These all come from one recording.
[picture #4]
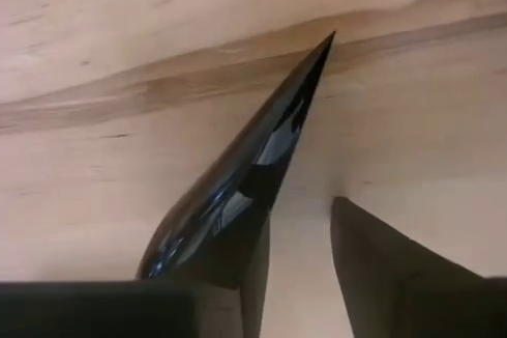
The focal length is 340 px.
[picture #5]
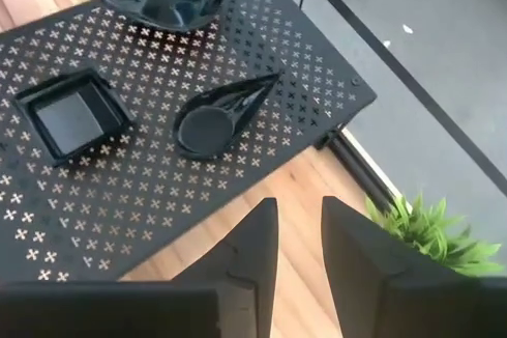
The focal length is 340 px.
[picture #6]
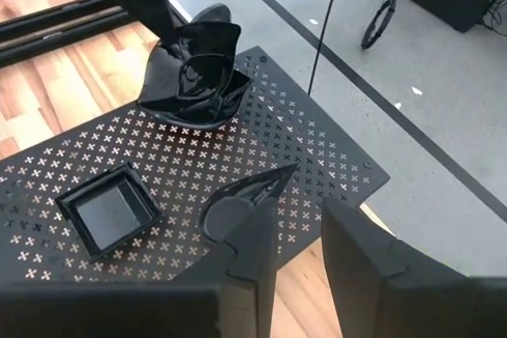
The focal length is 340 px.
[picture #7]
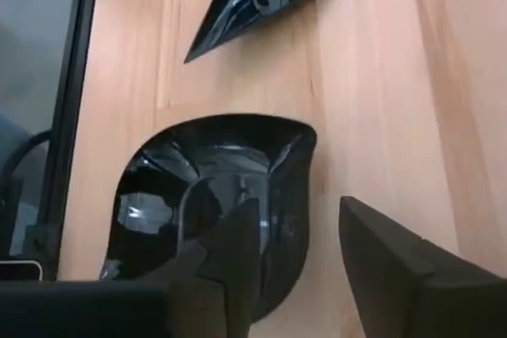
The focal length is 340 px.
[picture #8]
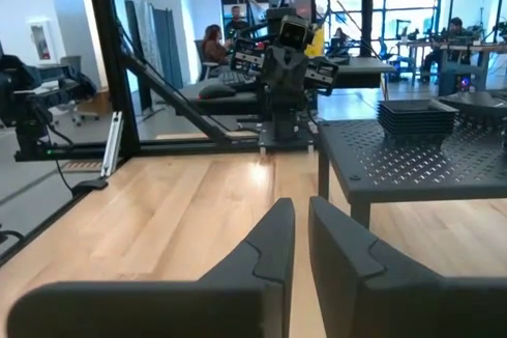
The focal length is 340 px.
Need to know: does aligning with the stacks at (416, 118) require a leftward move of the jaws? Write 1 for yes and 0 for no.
0
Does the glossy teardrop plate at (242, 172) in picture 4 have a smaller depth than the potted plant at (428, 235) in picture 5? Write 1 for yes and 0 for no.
1
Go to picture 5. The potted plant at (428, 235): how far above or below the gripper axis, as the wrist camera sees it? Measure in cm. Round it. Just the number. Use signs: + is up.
-11
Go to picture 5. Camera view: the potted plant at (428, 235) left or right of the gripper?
right
